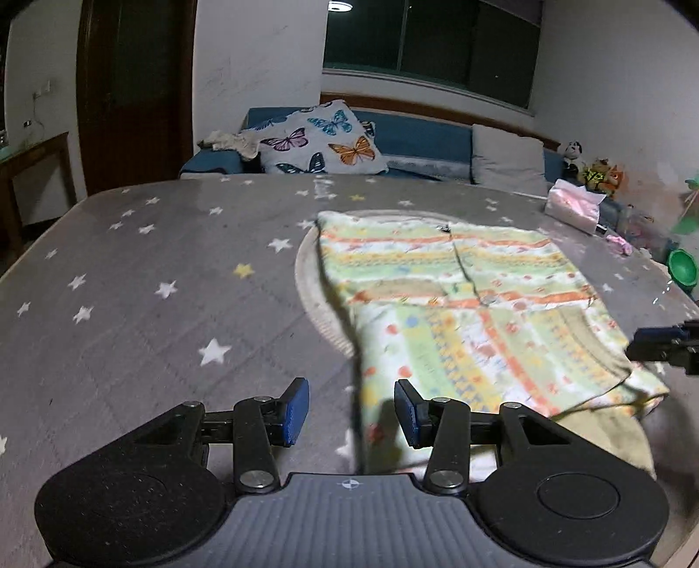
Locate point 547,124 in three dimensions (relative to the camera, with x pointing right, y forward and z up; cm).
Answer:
(174.7, 218.3, 163.1)

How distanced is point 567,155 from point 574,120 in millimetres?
359

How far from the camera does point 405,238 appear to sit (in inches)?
14.99

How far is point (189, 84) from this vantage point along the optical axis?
4.559ft

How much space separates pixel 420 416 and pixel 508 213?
52.9cm

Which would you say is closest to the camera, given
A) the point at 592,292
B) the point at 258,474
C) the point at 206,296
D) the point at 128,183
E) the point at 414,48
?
the point at 258,474

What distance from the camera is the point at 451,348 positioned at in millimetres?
215

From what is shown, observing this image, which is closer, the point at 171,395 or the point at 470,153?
the point at 171,395

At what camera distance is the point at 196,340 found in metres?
0.22

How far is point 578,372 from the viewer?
0.694ft

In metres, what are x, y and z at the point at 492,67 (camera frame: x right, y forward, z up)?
(1.256, 2.127, 2.155)

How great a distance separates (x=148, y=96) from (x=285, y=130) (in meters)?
1.16

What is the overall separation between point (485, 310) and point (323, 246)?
0.17 m

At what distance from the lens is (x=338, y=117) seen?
145.9 centimetres

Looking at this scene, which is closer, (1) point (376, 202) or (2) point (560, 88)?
(1) point (376, 202)

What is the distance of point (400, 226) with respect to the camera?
1.330ft

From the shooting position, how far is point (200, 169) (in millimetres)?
1039

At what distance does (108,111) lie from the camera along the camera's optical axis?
1437 millimetres

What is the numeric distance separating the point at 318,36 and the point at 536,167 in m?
1.61

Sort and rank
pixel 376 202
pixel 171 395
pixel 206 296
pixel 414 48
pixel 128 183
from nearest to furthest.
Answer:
pixel 171 395
pixel 206 296
pixel 376 202
pixel 128 183
pixel 414 48

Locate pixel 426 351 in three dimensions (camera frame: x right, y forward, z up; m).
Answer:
(0.049, 0.211, -0.029)

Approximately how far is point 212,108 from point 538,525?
2.10 m

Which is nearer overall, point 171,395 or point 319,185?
point 171,395
